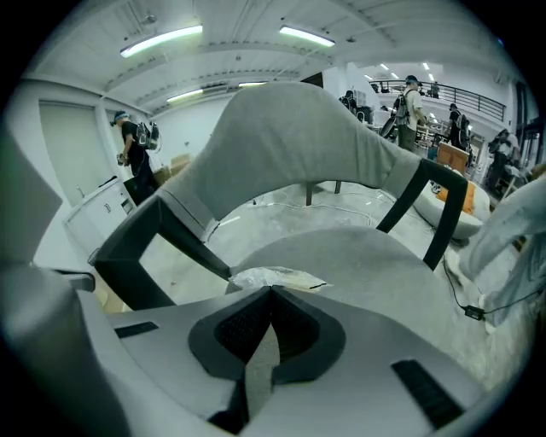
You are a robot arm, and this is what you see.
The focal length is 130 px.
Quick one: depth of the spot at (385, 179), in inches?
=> 9.7 inches
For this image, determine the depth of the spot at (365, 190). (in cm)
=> 130.0 centimetres
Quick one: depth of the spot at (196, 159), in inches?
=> 7.6 inches
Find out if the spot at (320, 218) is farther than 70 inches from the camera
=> No
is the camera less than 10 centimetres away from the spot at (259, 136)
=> No
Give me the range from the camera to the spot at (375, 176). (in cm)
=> 26.2 centimetres
